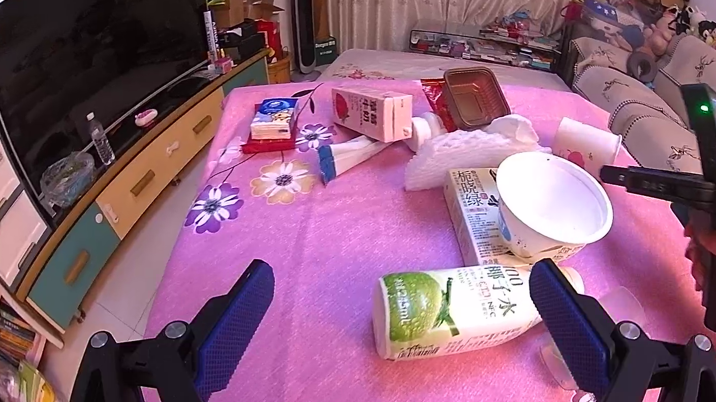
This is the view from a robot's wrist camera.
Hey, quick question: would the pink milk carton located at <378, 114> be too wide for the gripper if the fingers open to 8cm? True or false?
False.
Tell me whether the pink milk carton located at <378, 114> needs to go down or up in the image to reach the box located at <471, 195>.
Down.
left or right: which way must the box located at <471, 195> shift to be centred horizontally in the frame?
Left.
